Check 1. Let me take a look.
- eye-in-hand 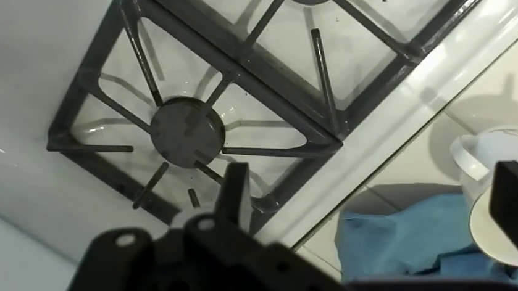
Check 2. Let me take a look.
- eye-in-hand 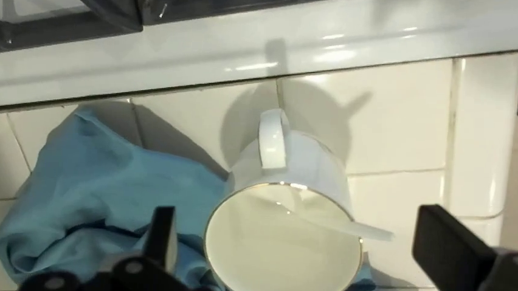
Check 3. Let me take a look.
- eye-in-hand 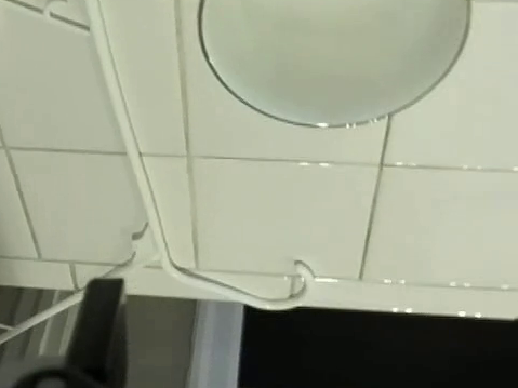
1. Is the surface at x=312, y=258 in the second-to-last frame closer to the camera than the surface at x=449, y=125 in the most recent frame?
Yes.
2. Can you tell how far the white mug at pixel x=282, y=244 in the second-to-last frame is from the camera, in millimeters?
293 mm.
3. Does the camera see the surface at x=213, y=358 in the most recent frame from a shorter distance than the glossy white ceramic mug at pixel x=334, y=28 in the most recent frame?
No.
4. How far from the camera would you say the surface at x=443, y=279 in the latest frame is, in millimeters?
530 mm.
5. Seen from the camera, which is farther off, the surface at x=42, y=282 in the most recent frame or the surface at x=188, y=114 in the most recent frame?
The surface at x=42, y=282 in the most recent frame.
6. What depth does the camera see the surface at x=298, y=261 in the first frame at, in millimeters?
94 mm.
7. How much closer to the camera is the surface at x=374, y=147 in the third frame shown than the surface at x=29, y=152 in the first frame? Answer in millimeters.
104 mm.
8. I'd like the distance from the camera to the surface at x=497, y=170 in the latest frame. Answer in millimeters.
454 mm.
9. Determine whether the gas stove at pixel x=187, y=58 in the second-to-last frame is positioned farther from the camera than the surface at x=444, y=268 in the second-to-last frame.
Yes.
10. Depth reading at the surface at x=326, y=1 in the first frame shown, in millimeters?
371 mm.
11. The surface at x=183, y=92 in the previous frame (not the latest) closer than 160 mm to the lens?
No.
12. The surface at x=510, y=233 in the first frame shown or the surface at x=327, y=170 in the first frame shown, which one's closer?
The surface at x=510, y=233 in the first frame shown.
